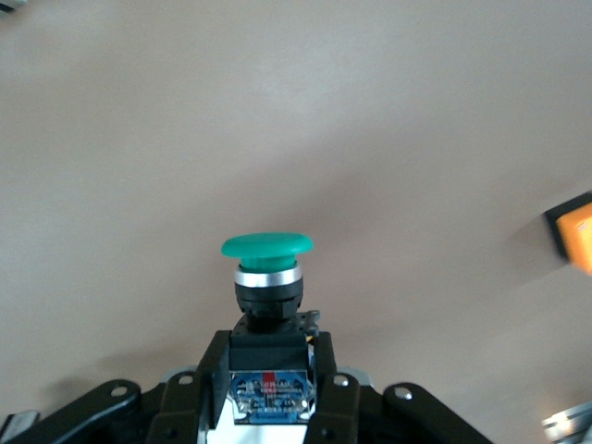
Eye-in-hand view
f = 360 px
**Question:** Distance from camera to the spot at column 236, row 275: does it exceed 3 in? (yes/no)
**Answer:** yes

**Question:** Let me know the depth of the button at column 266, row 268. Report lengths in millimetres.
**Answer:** approximately 150 mm

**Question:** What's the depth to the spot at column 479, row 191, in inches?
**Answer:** approximately 19.4 in

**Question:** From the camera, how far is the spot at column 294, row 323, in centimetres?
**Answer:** approximately 15.7 cm

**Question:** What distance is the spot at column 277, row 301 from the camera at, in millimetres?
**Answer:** approximately 149 mm

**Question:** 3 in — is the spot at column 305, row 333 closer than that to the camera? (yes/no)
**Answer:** no

